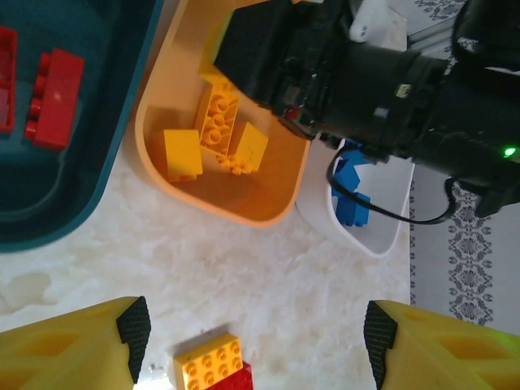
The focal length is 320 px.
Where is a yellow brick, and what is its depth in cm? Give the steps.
Position in the image: (174, 148)
Edge pixels: (172, 129), (178, 181)
Size in the image = sqrt((178 - 172)^2 + (181 - 129)^2) = 52 px
Actual size ≈ 4.3 cm
Distance from the camera = focal length * actual size / size in the image = 320 * 4.3 / 52 = 26.5 cm
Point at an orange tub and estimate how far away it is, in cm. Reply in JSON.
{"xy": [257, 199], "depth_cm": 33.4}
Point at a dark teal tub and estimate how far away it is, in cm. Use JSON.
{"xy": [51, 190], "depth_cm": 23.4}
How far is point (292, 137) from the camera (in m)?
0.34
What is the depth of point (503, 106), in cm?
14.4
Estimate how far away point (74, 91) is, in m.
0.22
